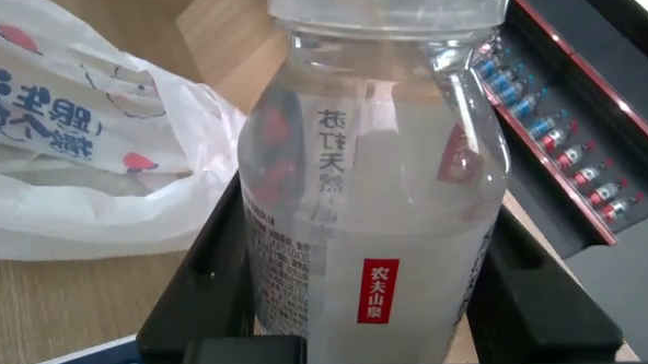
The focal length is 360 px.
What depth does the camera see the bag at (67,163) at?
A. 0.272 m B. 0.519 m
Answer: A.
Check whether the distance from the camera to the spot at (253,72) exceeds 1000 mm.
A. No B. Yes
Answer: A.
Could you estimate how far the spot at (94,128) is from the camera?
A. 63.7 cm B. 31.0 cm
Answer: B.
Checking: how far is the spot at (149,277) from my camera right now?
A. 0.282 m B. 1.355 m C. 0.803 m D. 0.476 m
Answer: A.
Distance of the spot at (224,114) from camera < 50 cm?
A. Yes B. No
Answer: A.
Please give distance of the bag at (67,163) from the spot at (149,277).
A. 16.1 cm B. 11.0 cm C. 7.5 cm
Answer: B.
